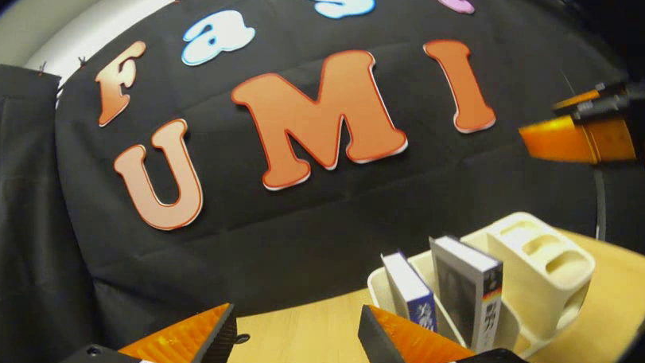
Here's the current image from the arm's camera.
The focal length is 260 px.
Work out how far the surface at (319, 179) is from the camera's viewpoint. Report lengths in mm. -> approximately 609 millimetres
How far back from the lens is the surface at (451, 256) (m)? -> approximately 0.309 metres
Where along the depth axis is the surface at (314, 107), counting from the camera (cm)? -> approximately 58.6 centimetres
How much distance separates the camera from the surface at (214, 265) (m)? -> approximately 0.657 metres
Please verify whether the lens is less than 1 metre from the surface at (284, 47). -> yes
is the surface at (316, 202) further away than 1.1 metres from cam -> no
